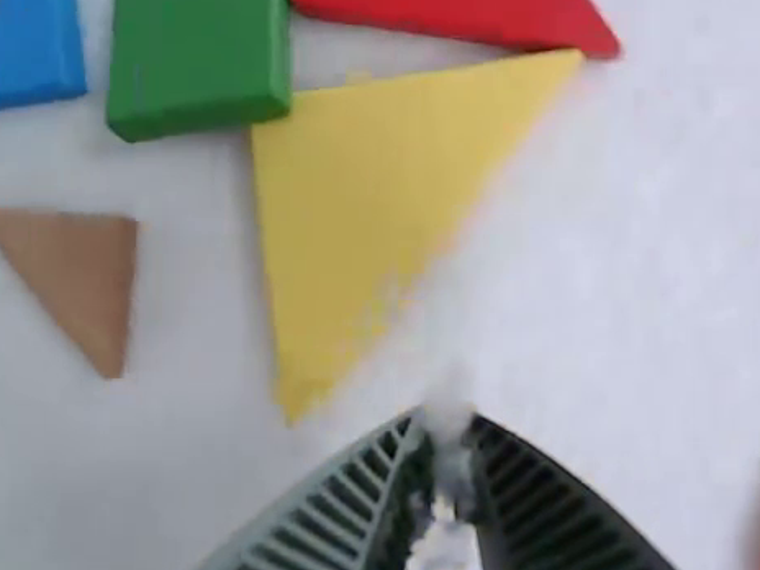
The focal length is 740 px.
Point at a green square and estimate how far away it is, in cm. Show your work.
Position in the image: (200, 40)
Opposite edges: (110, 59), (288, 32)
Apparent size = sqrt((288 - 110)^2 + (59 - 32)^2) = 180 px
Physical size ≈ 3.5 cm
Depth = focal length * physical size / apparent size = 740 * 3.5 / 180 = 14.4 cm
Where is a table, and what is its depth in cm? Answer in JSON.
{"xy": [739, 151], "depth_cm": 14.8}
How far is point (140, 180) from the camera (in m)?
0.160
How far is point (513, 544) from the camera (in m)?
0.099
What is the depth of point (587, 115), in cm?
15.0
